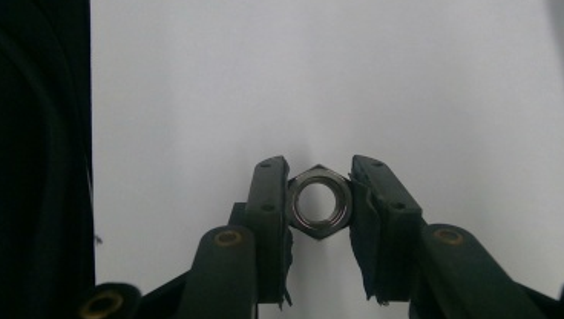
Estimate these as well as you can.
From the camera, how far is the surface at column 88, row 92? Use millimetres.
137 mm
Depth to the surface at column 448, row 117, please. Use millimetres.
135 mm
What depth would a depth sensor at the camera report for the surface at column 420, row 89? Use millimetres.
137 mm
Along the viewing direction, how far away is the surface at column 184, row 226? Use millimetres.
129 mm
Depth estimate for the surface at column 521, row 120, please. Use millimetres.
136 mm
how far between the surface at column 184, row 226 and the surface at column 121, row 243
Use millimetres.
25 mm
